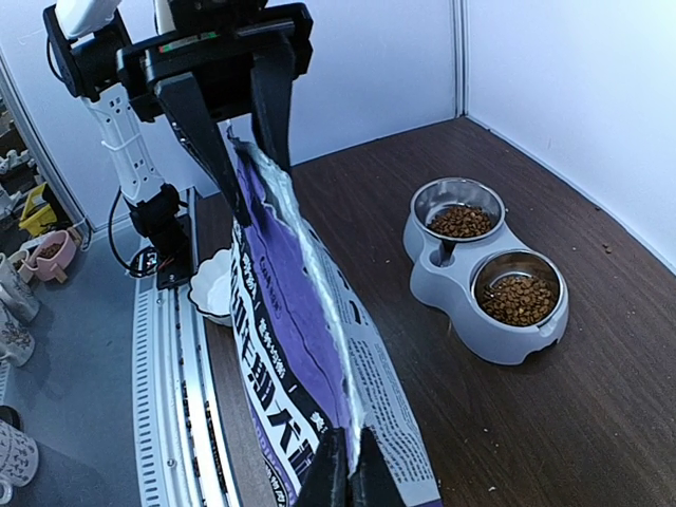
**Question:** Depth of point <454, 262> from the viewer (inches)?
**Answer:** I'd say 17.6 inches.

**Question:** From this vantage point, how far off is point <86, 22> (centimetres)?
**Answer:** About 25.4 centimetres from the camera.

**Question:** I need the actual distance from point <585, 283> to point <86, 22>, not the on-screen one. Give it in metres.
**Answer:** Approximately 0.713 metres.

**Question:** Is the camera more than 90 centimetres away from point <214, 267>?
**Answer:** no

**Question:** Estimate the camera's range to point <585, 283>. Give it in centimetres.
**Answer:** Roughly 44.1 centimetres.

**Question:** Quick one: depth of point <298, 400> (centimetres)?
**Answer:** That's 15.2 centimetres.

